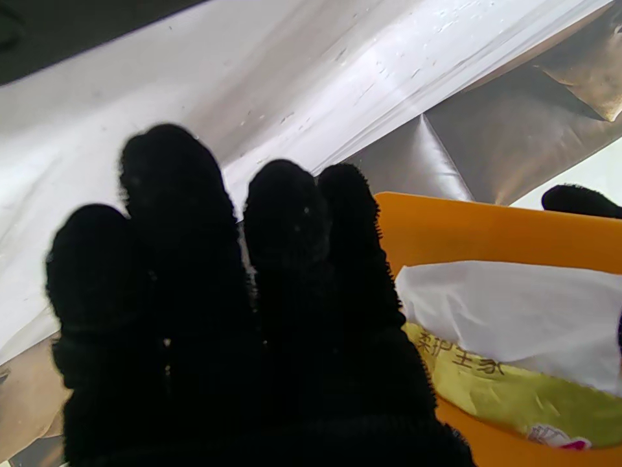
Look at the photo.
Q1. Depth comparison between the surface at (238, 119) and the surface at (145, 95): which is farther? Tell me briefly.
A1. The surface at (238, 119) sits farther back.

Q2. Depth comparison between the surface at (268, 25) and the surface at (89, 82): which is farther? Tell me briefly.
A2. The surface at (268, 25) sits farther back.

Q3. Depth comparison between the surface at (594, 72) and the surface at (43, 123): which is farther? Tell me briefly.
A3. The surface at (594, 72) sits farther back.

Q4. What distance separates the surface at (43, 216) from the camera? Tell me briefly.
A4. Looks like 19.4 cm.

